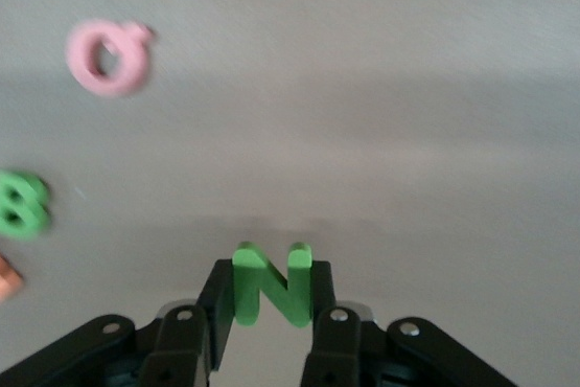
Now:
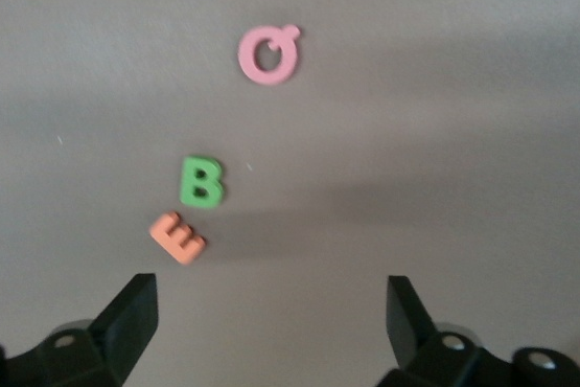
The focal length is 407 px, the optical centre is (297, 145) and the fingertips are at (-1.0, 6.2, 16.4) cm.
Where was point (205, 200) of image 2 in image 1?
[19, 227]
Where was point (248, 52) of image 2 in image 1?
[78, 50]
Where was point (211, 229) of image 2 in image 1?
[29, 264]
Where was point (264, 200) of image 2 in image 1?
[96, 235]
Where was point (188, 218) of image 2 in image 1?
[1, 246]
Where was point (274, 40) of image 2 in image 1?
[112, 39]
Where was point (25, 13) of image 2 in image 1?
out of view
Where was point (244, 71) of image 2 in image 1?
[72, 73]
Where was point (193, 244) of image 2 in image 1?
[1, 281]
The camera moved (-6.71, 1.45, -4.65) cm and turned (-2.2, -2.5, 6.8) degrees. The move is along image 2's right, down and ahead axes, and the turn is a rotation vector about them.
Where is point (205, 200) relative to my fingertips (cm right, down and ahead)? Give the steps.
In image 1: (19, 227)
Lens distortion: small
With the camera's turn undone = (19, 227) rotated by (2.2, 2.5, -6.8) degrees = (57, 239)
Disparity in x = 57 - 205 = -148 px
Pixels from centre = 57 - 297 = -240 px
Depth = (focal length * move right - pixels from centre * move ahead) / disparity = (407 * (-6.71) - (-240) * (-4.65)) / (-148) = (-2730.97 - 1116) / (-148) = -3846.97 / (-148) = 26.0 cm
Right of the camera = (x - centre x) * depth / focal length = (205 - 297) * 26.0 / 407 = -5.9 cm
Down from the camera = (y - centre y) * depth / focal length = (200 - 145) * 26.0 / 407 = 3.5 cm
From the fingertips = (right, down, depth) - fingertips = (-5.9, 3.5, 26.0) - (-1.0, 6.2, 16.4) = (-4.9, -2.7, 9.6) cm
Between the fingers? no
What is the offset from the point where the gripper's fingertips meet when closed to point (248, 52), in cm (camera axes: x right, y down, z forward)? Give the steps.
In image 1: (78, 50)
Lens distortion: small
With the camera's turn undone = (78, 50) rotated by (2.2, 2.5, -6.8) degrees = (88, 61)
Disparity in x = 88 - 248 = -160 px
Pixels from centre = 88 - 297 = -209 px
Depth = (focal length * move right - pixels from centre * move ahead) / disparity = (407 * (-6.71) - (-209) * (-4.65)) / (-160) = (-2730.97 - 971.85) / (-160) = -3702.82 / (-160) = 23.1 cm
Right of the camera = (x - centre x) * depth / focal length = (248 - 297) * 23.1 / 407 = -2.8 cm
Down from the camera = (y - centre y) * depth / focal length = (52 - 145) * 23.1 / 407 = -5.3 cm
From the fingertips = (right, down, depth) - fingertips = (-2.8, -5.3, 23.1) - (-1.0, 6.2, 16.4) = (-1.8, -11.5, 6.7) cm
Between the fingers? no
